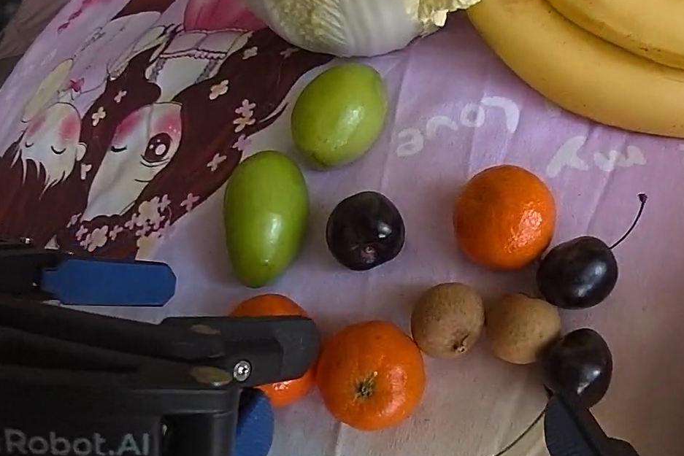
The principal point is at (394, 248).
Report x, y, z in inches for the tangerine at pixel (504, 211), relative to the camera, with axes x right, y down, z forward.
(1.3, -0.8, 5.5)
